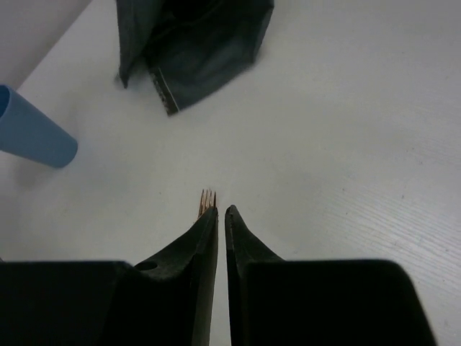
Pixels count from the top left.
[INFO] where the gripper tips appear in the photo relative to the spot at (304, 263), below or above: above
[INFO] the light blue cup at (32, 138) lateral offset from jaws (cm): 27.7 left
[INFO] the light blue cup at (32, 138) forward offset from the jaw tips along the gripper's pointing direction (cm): 21.8
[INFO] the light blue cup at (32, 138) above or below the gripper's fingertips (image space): above
